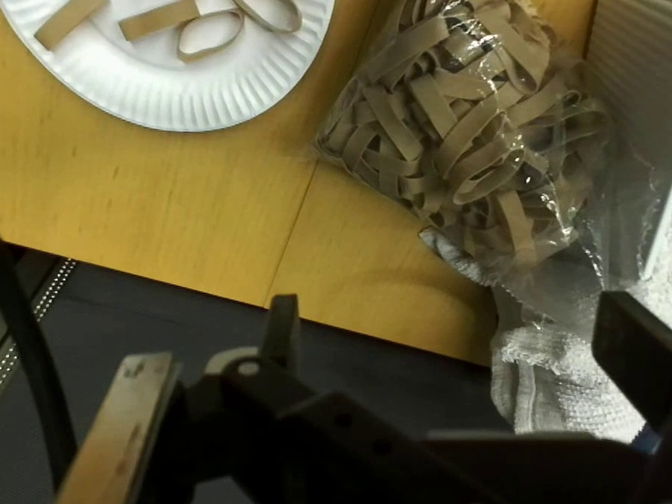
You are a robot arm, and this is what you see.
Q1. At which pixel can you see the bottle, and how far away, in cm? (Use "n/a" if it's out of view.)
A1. n/a

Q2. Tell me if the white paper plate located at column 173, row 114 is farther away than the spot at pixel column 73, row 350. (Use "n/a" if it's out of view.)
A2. No.

